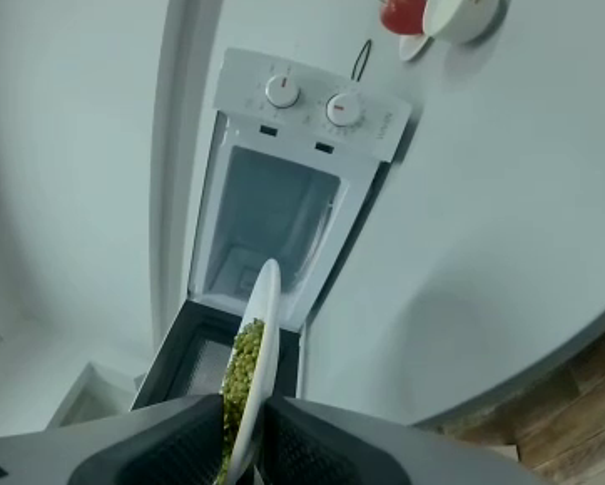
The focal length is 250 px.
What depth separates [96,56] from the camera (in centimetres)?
74.5

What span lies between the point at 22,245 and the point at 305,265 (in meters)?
2.22

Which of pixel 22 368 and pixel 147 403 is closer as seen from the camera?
pixel 147 403

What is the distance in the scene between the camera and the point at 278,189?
0.63 meters

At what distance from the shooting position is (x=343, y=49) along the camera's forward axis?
90.8cm

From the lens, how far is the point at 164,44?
2.590 feet

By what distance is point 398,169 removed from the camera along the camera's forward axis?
0.35m

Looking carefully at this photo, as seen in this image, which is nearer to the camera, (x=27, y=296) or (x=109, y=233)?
(x=109, y=233)

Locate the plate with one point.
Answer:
(266, 295)

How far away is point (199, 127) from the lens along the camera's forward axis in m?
1.08

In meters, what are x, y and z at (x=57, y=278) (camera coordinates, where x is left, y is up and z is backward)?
(1.852, -0.232, -1.359)

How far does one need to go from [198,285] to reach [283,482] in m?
0.41

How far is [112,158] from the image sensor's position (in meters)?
0.98

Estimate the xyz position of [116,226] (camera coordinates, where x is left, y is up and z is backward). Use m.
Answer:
(1.025, 0.115, -1.172)

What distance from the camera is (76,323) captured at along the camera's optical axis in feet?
5.32

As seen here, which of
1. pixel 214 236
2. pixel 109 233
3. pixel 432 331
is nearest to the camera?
pixel 432 331

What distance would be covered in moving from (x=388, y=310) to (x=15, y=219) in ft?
7.42

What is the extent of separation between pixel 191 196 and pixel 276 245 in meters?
0.79
